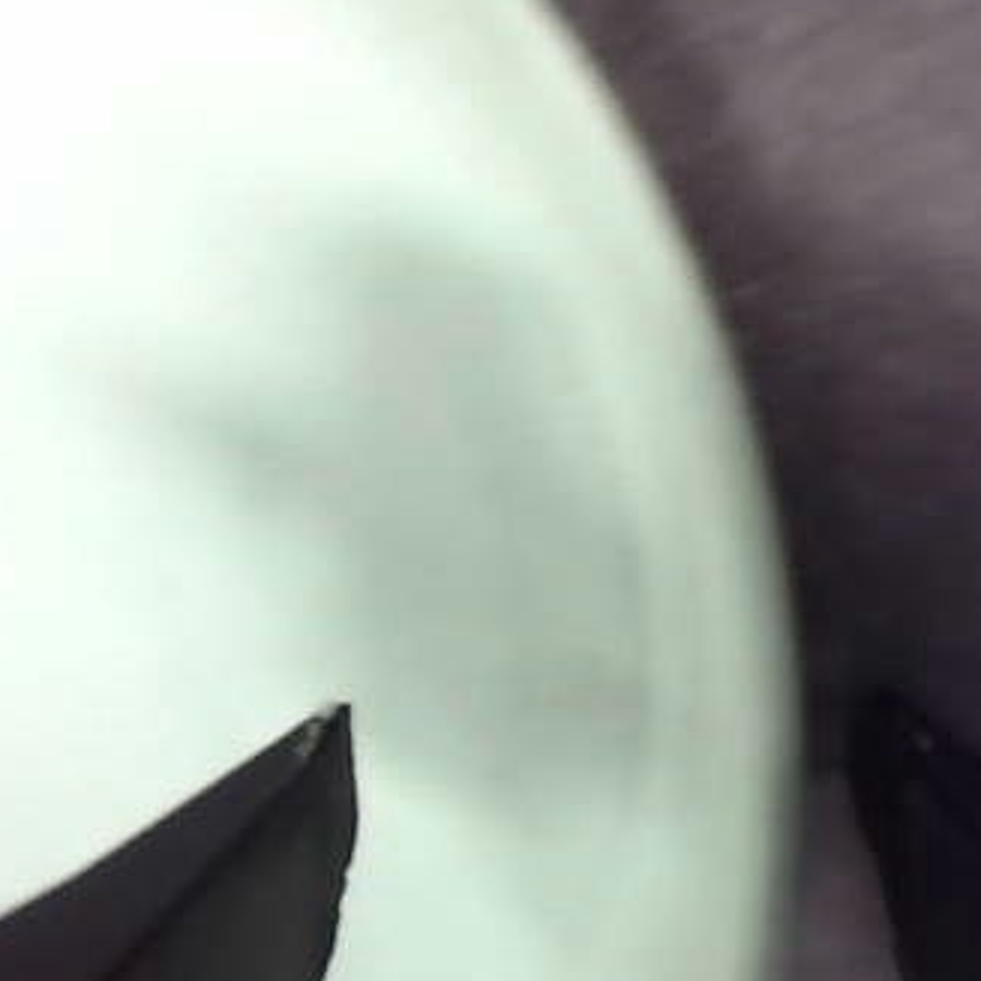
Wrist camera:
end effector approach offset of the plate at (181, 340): 5 cm
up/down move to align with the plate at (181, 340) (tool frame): 3 cm up
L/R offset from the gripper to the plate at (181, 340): 5 cm left
